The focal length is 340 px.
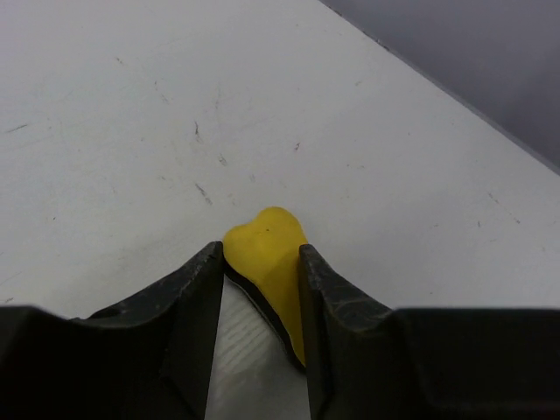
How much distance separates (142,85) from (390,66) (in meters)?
0.17

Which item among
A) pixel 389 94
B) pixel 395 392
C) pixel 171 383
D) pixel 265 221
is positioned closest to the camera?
pixel 395 392

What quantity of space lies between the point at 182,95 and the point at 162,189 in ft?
0.23

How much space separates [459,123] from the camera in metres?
0.22

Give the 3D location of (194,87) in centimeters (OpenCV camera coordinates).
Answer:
(-4.9, -7.9, 21.4)

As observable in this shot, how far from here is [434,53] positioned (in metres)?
0.28

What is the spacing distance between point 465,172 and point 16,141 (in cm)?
25.2

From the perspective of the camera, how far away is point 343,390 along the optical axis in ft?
0.21

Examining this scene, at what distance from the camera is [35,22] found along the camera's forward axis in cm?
22.8

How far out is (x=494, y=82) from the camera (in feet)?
0.85

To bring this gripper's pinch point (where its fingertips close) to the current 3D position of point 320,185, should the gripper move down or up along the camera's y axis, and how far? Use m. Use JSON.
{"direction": "up", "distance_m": 0.032}

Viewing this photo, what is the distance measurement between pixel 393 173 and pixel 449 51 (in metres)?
0.15

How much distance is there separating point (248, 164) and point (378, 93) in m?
0.11

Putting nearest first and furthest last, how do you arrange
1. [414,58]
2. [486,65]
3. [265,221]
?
[265,221]
[486,65]
[414,58]

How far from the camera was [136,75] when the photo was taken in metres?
0.21

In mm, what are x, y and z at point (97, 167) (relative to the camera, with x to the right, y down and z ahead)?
(-92, -24, 178)

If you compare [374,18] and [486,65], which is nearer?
[486,65]

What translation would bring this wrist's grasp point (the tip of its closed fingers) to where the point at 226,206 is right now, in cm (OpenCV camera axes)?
(-1.9, -2.0, 2.6)

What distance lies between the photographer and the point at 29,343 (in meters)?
0.04

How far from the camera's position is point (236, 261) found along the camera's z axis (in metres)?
0.15

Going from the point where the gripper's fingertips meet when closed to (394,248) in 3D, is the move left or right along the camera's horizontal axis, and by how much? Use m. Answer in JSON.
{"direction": "right", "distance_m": 0.066}

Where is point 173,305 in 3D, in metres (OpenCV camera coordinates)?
(-0.024, 0.022, 0.081)

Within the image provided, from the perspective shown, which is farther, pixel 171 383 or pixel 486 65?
pixel 486 65

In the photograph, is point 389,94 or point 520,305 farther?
point 389,94

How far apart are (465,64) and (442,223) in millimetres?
162

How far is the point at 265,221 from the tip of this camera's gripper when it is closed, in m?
0.01

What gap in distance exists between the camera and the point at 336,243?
171 mm
